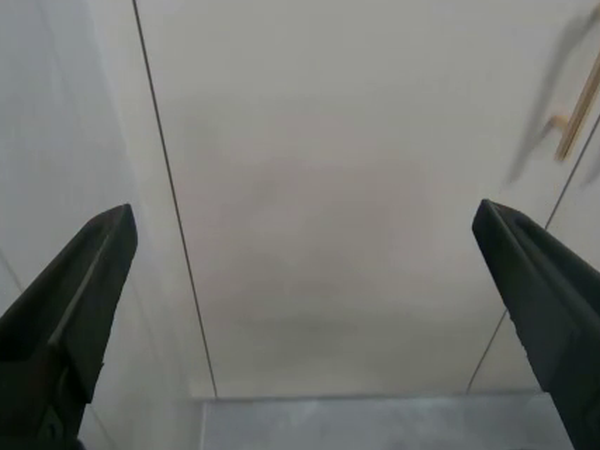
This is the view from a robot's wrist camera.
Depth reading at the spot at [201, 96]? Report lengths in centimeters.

44.8

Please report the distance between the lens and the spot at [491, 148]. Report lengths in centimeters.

50.2

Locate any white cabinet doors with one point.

[316, 191]

